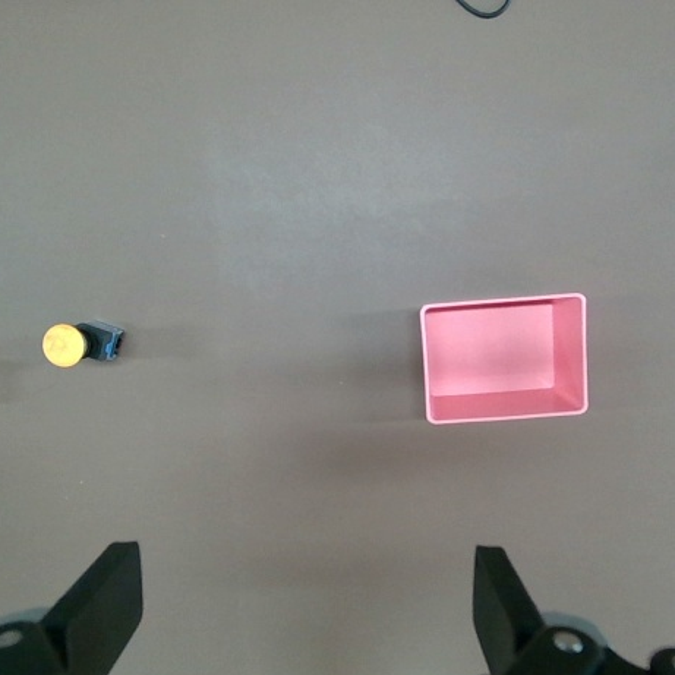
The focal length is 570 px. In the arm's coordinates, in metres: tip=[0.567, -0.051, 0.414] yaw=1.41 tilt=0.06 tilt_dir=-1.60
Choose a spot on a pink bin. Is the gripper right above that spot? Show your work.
Pink bin: at (507, 359)
Going straight down, the gripper lands at: (359, 362)
Gap right in the image ~ 0.150 m
Gap up in the image ~ 0.002 m
Image right, in the arm's axes = (cos(yaw), sin(yaw)) = (cos(1.41), sin(1.41)) = (0.160, 0.987)
Image up, in the arm's axes = (-sin(yaw), cos(yaw)) = (-0.987, 0.160)
Move = gap right * image right + gap up * image up = 0.150 * (0.160, 0.987) + 0.002 * (-0.987, 0.160) = (0.022, 0.148) m
New position = tip + move = (0.567, -0.051) + (0.022, 0.148) = (0.589, 0.097) m
Distance to move = sqrt(0.022**2 + 0.148**2) = 0.150 m
Lined up (within 0.02 m)? 0.150 >= 0.02, so no
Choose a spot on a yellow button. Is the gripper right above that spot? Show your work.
Yellow button: at (78, 344)
Going straight down, the gripper lands at: (359, 362)
Gap right in the image ~ -0.248 m
Gap up in the image ~ 0.028 m
Image right, in the arm's axes = (cos(yaw), sin(yaw)) = (cos(1.41), sin(1.41)) = (0.160, 0.987)
Image up, in the arm's axes = (-sin(yaw), cos(yaw)) = (-0.987, 0.160)
Move = gap right * image right + gap up * image up = -0.248 * (0.160, 0.987) + 0.028 * (-0.987, 0.160) = (-0.067, -0.240) m
New position = tip + move = (0.567, -0.051) + (-0.067, -0.240) = (0.500, -0.291) m
Distance to move = sqrt((-0.067)**2 + (-0.240)**2) = 0.249 m
Lined up (within 0.02 m)? 0.249 >= 0.02, so no
